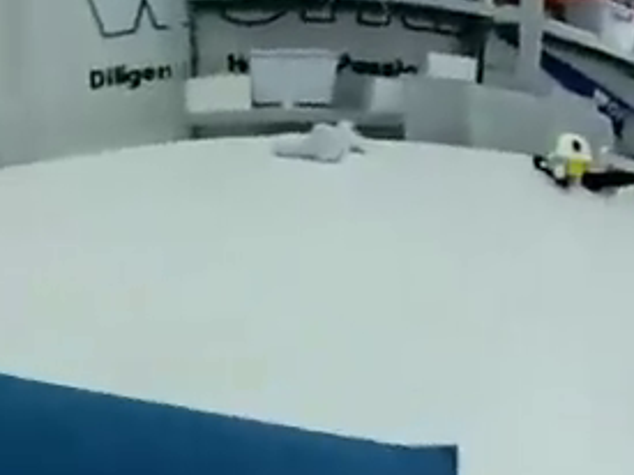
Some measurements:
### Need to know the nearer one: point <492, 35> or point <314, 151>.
It looks like point <314, 151> is nearer.

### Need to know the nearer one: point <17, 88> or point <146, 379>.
It looks like point <146, 379> is nearer.

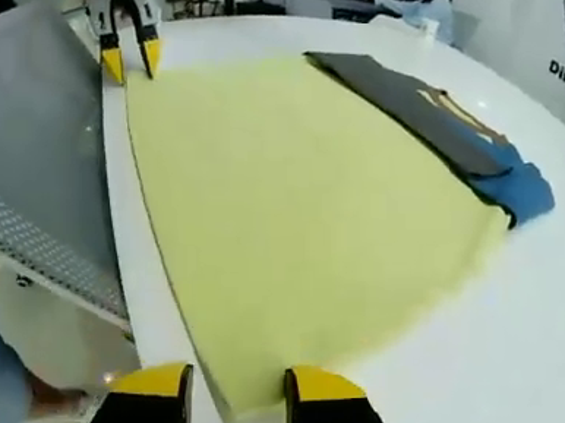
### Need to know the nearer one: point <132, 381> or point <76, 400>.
It looks like point <132, 381> is nearer.

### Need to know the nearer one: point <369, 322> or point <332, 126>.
It looks like point <369, 322> is nearer.

